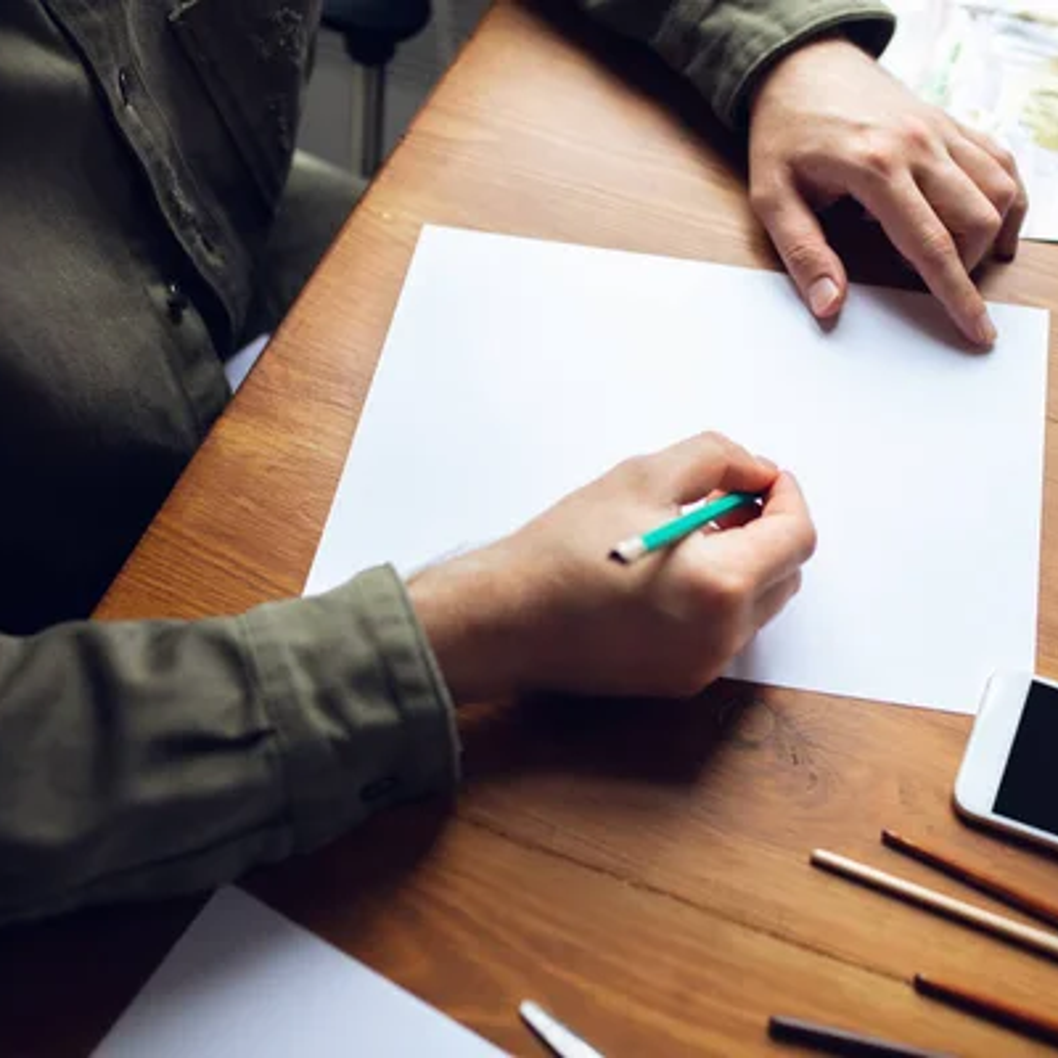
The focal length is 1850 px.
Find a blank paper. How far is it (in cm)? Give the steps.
Location: (752, 376)
Edges: (382, 355), (1038, 525)
Apparent size = √((1038 - 382)² + (525 - 355)²) = 678 px
Physical size ≈ 27.3 cm
Depth = focal length · physical size / apparent size = 1850 · 27.3 / 678 = 74.5 cm
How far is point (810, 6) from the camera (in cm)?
83.6
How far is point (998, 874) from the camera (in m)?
0.658
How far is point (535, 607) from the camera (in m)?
0.672
